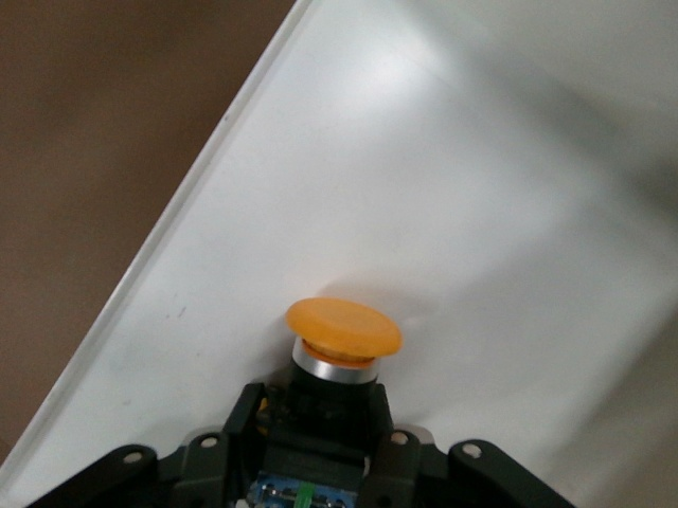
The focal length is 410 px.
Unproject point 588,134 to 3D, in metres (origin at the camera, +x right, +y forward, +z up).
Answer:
(0.089, 0.146, 0.043)

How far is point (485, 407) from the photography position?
0.160m

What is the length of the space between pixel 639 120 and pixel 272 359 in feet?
0.518

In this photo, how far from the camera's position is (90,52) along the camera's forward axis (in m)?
0.148

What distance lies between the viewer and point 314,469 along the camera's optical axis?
0.411ft

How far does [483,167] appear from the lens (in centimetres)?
14.7

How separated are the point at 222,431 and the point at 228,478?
0.024m

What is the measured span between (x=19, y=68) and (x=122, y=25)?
0.136 feet

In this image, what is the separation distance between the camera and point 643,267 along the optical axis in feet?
0.502

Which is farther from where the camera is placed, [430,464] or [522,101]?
[522,101]

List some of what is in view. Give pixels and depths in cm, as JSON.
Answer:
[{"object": "button", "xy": [342, 336], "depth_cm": 12.8}]

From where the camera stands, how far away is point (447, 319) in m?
0.155

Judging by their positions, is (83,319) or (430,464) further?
(83,319)

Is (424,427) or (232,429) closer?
(232,429)

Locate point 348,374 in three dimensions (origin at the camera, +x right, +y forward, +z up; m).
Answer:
(0.002, 0.128, -0.037)

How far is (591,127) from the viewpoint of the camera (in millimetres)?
146

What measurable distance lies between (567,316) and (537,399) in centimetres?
3.5

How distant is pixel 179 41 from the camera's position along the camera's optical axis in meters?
0.147
